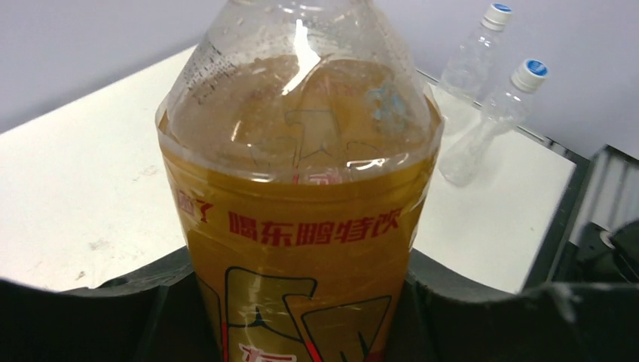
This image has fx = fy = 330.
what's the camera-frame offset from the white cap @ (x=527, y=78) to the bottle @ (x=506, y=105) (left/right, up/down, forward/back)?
7 millimeters to the left, 23 millimeters down, 28 millimeters forward
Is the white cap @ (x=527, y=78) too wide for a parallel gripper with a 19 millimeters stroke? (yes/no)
yes
